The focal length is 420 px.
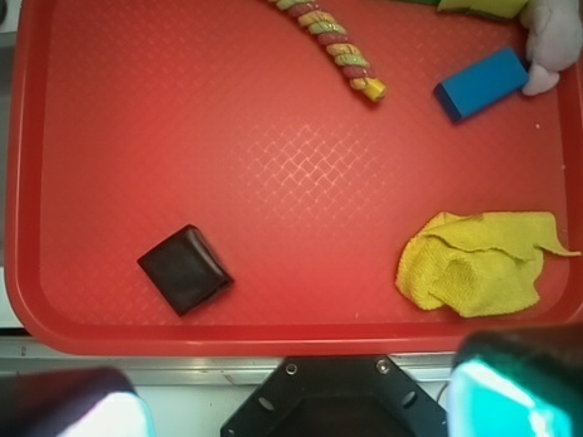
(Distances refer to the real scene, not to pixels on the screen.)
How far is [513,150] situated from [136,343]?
287 millimetres

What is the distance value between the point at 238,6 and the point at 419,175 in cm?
17.3

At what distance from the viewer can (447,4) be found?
0.294 meters

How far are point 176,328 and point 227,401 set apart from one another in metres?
0.058

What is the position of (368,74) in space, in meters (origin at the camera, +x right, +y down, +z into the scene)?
(0.052, -0.098, 0.285)

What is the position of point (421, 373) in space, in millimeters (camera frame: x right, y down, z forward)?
(86, 103, 267)

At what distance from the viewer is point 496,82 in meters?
0.286

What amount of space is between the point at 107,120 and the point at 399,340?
0.244 m

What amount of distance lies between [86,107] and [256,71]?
0.119m

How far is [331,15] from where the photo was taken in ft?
0.978

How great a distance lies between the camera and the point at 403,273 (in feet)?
0.886

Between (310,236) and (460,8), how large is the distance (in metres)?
0.198

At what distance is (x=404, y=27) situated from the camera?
0.299 m

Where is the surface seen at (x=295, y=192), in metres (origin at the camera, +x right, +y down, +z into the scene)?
(0.002, -0.018, 0.282)

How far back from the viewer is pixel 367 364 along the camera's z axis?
252 millimetres

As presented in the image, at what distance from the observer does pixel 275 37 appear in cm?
29.4

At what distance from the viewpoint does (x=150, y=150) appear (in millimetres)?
283

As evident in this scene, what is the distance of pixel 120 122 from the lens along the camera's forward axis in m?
0.285
